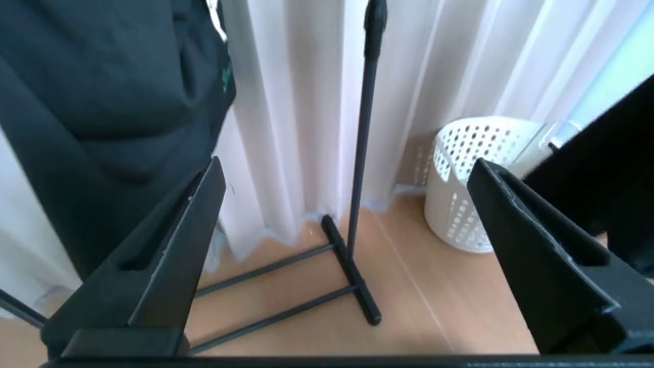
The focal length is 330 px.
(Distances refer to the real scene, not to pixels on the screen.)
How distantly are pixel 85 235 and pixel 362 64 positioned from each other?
0.727 meters

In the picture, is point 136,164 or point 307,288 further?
point 307,288

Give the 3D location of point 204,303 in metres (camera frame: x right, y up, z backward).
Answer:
(-0.375, -0.372, -1.043)

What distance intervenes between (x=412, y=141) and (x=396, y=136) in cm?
15.1

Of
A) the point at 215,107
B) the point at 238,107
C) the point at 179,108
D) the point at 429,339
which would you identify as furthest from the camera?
the point at 429,339

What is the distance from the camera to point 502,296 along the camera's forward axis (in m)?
1.054

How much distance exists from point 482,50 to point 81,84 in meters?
0.956

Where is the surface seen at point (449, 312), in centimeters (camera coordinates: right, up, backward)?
(38.7, -39.4, -102.5)

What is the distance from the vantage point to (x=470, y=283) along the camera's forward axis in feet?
3.563

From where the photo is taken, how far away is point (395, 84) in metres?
0.890

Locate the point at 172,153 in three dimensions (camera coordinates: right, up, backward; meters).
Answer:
(-0.196, 0.040, -0.429)

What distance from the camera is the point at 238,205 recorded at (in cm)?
99.6

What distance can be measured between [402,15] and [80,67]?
0.689m

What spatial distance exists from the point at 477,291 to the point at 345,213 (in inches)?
20.32

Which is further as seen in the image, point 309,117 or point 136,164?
point 309,117

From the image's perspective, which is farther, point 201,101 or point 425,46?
point 425,46

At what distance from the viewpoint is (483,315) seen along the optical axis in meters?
1.017

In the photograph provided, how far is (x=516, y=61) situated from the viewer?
96.3 centimetres

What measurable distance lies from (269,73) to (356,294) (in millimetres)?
717

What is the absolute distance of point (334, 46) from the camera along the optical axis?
72.0cm

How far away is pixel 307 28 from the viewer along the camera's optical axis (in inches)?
28.30

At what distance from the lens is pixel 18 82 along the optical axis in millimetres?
227

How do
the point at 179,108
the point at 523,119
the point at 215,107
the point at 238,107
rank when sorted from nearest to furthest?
the point at 179,108 → the point at 215,107 → the point at 238,107 → the point at 523,119
